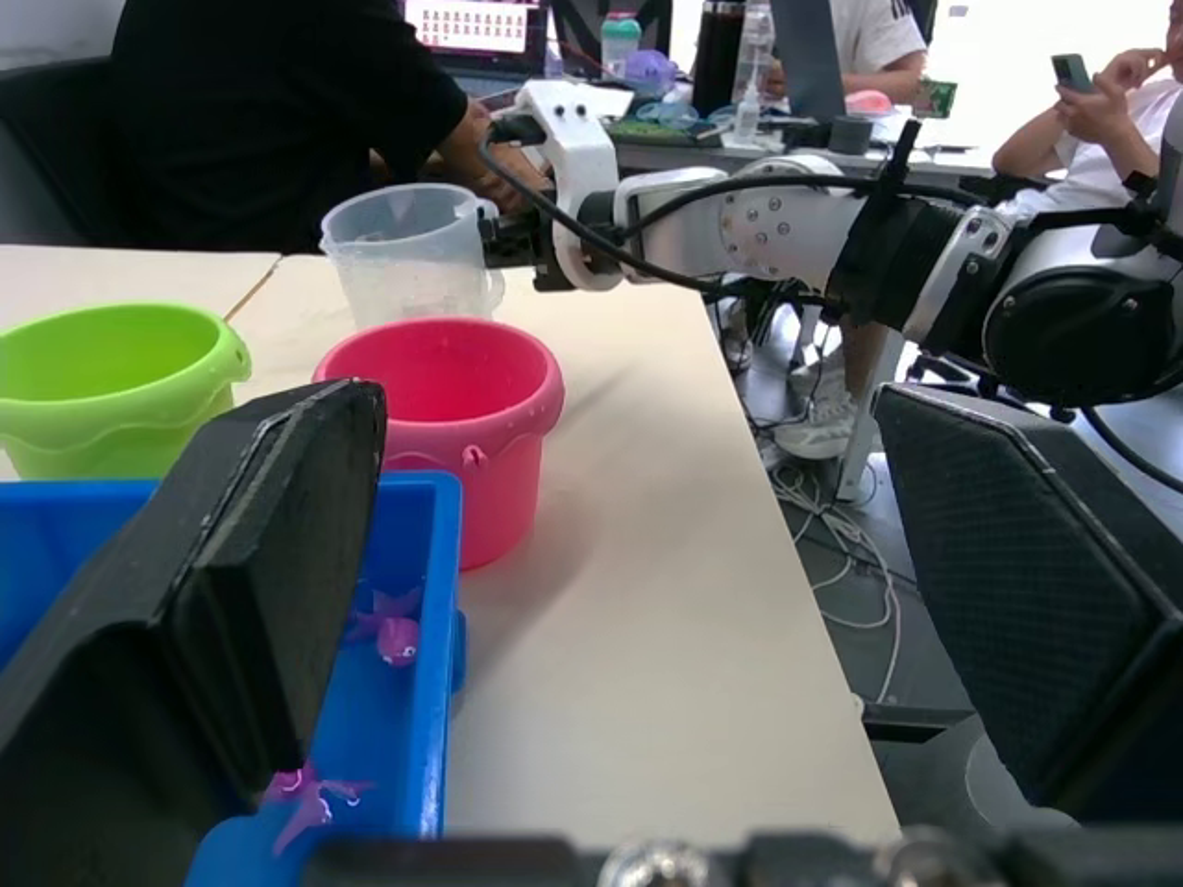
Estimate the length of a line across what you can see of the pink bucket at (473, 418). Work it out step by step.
Physical size ≈ 11.1 cm
Edges: (398, 321), (537, 499)
Apparent size = √((537 - 398)² + (499 - 321)²) = 226 px
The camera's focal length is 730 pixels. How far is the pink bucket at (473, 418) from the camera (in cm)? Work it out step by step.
Distance = focal length × physical size / apparent size = 730 × 11.1 / 226 = 35.9 cm
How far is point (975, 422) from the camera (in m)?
0.077
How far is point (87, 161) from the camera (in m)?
0.885
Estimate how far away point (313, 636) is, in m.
0.072
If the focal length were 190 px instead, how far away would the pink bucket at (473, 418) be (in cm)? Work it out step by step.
Distance = focal length × physical size / apparent size = 190 × 11.1 / 226 = 9.3 cm
